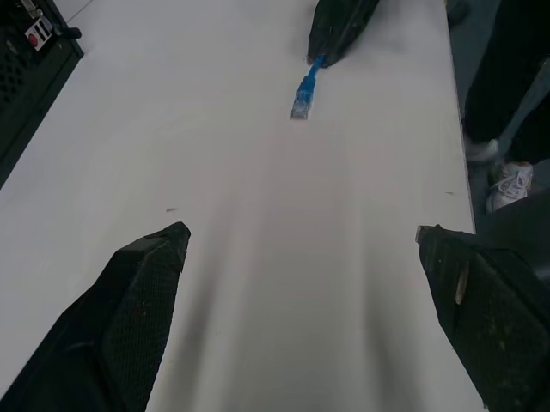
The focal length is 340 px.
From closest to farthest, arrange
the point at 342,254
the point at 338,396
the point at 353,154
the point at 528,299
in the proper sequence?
1. the point at 528,299
2. the point at 338,396
3. the point at 342,254
4. the point at 353,154

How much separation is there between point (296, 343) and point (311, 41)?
0.222 metres

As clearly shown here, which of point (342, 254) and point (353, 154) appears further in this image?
point (353, 154)

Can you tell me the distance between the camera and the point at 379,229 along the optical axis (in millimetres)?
176

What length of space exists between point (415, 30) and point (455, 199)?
17.0 centimetres

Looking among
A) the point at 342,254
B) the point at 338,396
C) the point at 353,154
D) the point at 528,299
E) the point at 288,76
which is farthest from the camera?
the point at 288,76

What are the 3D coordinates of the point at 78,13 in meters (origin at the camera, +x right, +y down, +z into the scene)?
(-0.215, -0.216, 0.368)

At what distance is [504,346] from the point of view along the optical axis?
0.063m

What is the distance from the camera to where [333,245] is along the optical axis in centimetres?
17.4

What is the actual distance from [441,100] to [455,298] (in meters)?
0.191

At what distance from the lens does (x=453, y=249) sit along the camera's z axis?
82 mm

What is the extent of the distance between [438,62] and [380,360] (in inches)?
8.71

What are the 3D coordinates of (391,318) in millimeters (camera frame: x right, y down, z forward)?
(52, 49, 149)

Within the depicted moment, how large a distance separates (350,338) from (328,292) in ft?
0.075

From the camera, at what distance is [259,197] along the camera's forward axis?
197mm

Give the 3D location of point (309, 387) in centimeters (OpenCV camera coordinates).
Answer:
(1.5, 7.4, 13.7)

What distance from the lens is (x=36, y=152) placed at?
249 millimetres

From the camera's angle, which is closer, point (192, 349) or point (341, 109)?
point (192, 349)

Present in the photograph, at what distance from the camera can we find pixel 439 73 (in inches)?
9.61

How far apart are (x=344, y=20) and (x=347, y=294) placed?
0.644 feet

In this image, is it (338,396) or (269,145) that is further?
(269,145)

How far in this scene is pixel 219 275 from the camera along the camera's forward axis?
172mm

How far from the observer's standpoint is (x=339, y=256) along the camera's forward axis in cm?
17.0
